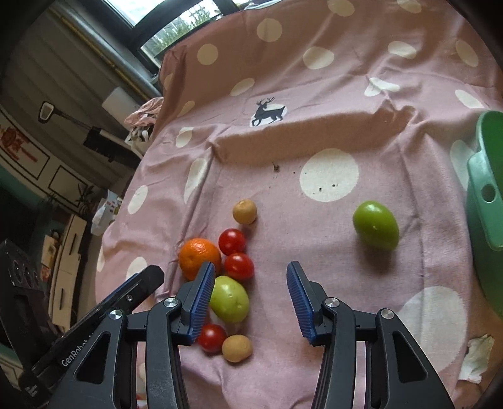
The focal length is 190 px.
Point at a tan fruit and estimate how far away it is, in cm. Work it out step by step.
Location: (245, 209)
Opposite edges: (232, 211), (257, 211)
Span in pixels = 257 - 232 = 25 px
Physical span ~ 2.6 cm
Depth = focal length * physical span / span in pixels = 190 * 2.6 / 25 = 19.8 cm
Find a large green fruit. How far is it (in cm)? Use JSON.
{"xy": [229, 301], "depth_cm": 15.0}
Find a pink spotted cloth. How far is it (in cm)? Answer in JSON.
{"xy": [381, 90], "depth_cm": 17.3}
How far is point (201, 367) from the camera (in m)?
0.13
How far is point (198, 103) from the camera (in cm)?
48.2
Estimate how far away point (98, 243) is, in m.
1.39
